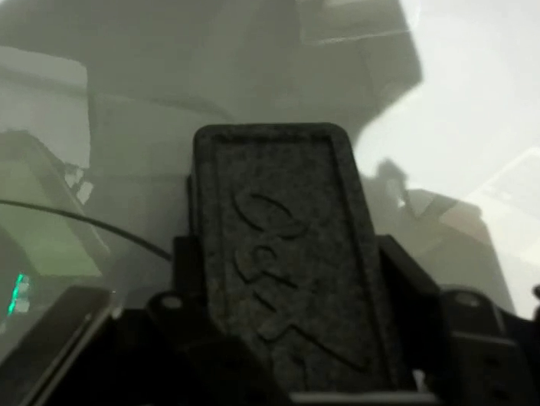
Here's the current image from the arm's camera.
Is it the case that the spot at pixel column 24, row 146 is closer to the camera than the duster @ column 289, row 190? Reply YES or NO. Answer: NO
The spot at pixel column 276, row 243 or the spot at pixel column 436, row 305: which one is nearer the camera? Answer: The spot at pixel column 436, row 305, it seems.
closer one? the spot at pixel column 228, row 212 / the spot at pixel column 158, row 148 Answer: The closer one is the spot at pixel column 228, row 212.
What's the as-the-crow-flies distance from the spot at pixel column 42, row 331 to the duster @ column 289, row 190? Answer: Just about 8.1cm.
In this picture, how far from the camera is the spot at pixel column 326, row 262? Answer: The spot at pixel column 326, row 262 sits about 14.9cm away.
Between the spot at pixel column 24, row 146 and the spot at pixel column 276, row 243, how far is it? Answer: It comes to 10.4cm.
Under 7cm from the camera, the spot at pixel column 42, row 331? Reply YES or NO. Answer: NO
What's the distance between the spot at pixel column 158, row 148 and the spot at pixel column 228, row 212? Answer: 6.1cm or so.
